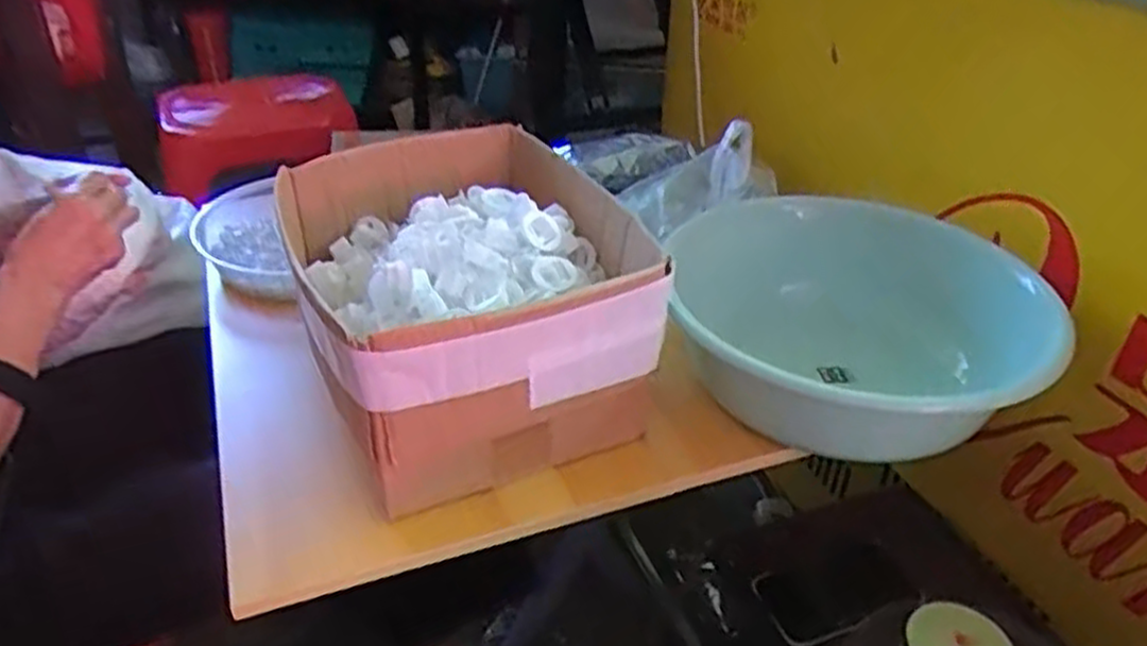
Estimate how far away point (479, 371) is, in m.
0.585
